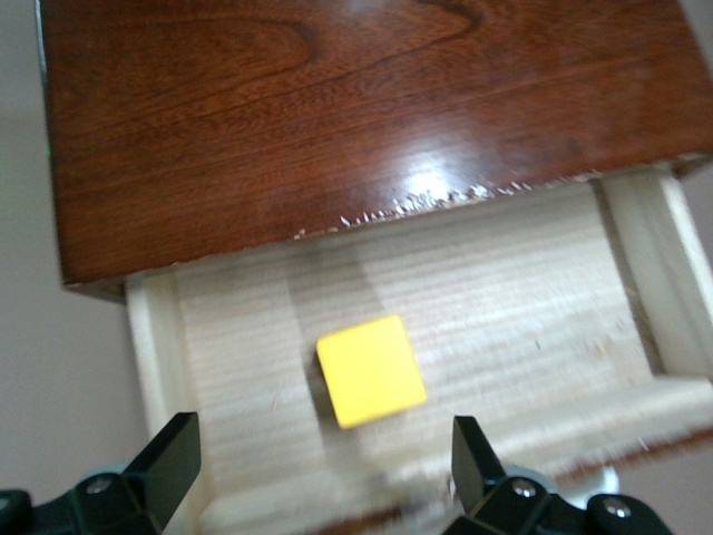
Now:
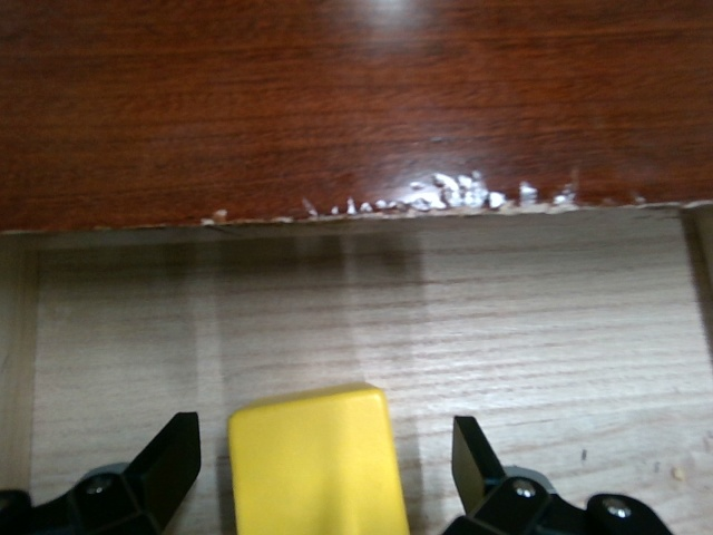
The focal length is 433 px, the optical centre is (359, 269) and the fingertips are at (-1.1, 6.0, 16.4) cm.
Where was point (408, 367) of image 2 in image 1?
[415, 306]
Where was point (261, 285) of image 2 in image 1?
[314, 269]
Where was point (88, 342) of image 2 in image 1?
[214, 320]
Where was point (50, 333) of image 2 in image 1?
[191, 318]
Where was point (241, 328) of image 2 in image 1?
[306, 297]
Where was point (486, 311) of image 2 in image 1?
[461, 263]
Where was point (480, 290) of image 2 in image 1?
[456, 250]
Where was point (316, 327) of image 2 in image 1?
[353, 289]
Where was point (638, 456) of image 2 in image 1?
[573, 340]
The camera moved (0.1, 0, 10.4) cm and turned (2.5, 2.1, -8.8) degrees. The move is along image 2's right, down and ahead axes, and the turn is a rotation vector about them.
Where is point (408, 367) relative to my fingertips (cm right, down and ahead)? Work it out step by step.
In image 1: (415, 306)
Lens distortion: small
Corrected for the turn = (415, 306) rotated by (-2.5, -2.1, 8.8) degrees = (391, 332)
Parallax in y = 332 - 367 = -35 px
Pixels from centre = 332 - 269 = 63 px
Depth = (focal length · move down - pixels from centre · move ahead) / parallax = (433 · 0 - 63 · 10.4) / (-35) = (0 - 655.2) / (-35) = -655.2 / (-35) = 18.7 cm
Right of the camera = (x - centre x) · depth / focal length = (408 - 359) · 18.7 / 433 = 2.1 cm
Down from the camera = (y - centre y) · depth / focal length = (367 - 269) · 18.7 / 433 = 4.2 cm
From the fingertips = (right, down, depth) - fingertips = (2.1, 4.2, 18.7) - (-1.1, 6.0, 16.4) = (3.2, -1.8, 2.3) cm
Would the fingertips close on that exact spot? no
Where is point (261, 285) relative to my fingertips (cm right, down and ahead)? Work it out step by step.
In image 1: (314, 269)
Lens distortion: small
Corrected for the turn = (314, 269) rotated by (-2.5, -2.1, 8.8) degrees = (297, 280)
Parallax in x = 297 - 261 = 36 px
Pixels from centre = 297 - 359 = -62 px
Depth = (focal length · move right - pixels from centre · move ahead) / parallax = (433 · 0.1 - (-62) · 10.4) / 36 = (43.3 - (-644.8)) / 36 = 688.1 / 36 = 19.1 cm
Right of the camera = (x - centre x) · depth / focal length = (261 - 359) · 19.1 / 433 = -4.3 cm
Down from the camera = (y - centre y) · depth / focal length = (285 - 269) · 19.1 / 433 = 0.7 cm
From the fingertips = (right, down, depth) - fingertips = (-4.3, 0.7, 19.1) - (-1.1, 6.0, 16.4) = (-3.2, -5.3, 2.7) cm
Would the fingertips close on that exact spot? no
